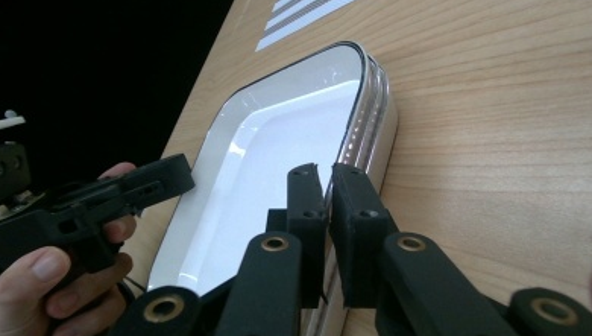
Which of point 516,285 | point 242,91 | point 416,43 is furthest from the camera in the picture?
point 242,91

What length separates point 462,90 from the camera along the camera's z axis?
128 mm

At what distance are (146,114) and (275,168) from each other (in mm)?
699

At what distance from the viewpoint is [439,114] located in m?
0.132

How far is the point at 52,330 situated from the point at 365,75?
0.246 meters

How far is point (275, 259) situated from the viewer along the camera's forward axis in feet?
0.206

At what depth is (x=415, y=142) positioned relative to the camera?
0.135 metres

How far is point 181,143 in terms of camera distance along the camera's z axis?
1.332 ft

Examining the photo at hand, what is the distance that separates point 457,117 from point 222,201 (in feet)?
0.518

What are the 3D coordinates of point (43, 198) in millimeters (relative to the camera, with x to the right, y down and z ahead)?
(-166, 20, 216)

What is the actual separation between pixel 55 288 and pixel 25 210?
0.051 meters

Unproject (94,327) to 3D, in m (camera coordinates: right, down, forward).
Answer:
(-0.135, 0.107, 0.219)

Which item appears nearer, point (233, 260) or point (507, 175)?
point (507, 175)

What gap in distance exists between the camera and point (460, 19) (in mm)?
143

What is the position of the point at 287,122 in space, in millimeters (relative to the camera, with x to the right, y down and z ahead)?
(-5, -28, 203)

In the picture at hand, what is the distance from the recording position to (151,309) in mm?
52

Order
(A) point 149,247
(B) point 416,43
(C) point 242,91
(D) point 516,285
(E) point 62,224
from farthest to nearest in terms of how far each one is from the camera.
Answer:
1. (A) point 149,247
2. (C) point 242,91
3. (E) point 62,224
4. (B) point 416,43
5. (D) point 516,285

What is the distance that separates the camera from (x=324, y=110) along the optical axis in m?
0.177

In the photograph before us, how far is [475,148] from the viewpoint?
11.4 cm

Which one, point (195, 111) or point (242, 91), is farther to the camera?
point (195, 111)

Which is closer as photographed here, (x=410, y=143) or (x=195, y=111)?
(x=410, y=143)

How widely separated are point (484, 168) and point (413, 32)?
86 millimetres
